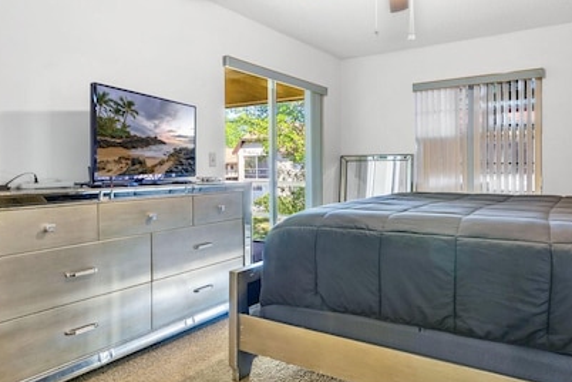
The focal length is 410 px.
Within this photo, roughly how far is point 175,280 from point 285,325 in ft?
3.15

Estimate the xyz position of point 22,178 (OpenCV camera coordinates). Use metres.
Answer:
(-1.39, -0.07, 2.42)

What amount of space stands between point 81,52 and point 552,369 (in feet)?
9.52

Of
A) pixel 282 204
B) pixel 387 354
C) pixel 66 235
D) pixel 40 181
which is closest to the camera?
pixel 387 354

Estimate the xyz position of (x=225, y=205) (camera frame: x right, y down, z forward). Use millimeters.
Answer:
(-391, 97, 2884)

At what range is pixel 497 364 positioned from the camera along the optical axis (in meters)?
1.38

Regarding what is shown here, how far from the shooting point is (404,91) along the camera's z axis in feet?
14.7

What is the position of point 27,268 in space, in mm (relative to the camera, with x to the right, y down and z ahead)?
(-1103, 333, 1973)

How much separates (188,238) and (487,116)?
3090 mm

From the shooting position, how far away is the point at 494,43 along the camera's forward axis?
3.81 metres

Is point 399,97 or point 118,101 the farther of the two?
point 399,97

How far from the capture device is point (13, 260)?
1.92m

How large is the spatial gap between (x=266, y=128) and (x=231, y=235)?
1594 millimetres

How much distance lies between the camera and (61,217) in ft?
6.81

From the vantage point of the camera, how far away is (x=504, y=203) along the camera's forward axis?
240 centimetres

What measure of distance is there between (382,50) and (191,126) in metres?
2.62

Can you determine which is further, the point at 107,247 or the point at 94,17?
the point at 94,17

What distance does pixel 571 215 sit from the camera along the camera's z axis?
1.70 meters

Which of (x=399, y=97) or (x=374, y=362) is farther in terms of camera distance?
(x=399, y=97)

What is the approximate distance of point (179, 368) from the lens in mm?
2304

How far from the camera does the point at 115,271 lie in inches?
90.2

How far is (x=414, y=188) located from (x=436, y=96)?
3.42ft

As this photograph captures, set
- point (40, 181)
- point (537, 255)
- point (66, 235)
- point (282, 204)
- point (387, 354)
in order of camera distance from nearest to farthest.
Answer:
point (537, 255), point (387, 354), point (66, 235), point (40, 181), point (282, 204)
